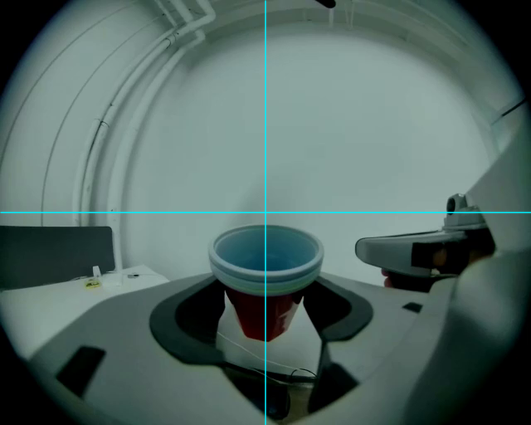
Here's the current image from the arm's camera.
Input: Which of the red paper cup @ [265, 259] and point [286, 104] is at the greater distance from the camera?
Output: Point [286, 104].
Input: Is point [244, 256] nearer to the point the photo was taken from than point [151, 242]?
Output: Yes.
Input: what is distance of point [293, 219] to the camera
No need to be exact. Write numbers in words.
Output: Four hundred seventy-two millimetres.
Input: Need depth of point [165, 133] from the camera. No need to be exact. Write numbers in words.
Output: Six hundred ninety-eight millimetres.
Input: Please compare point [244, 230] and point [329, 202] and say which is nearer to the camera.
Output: Point [244, 230].
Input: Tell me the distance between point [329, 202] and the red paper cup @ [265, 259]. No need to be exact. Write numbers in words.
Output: Four hundred seventeen millimetres.
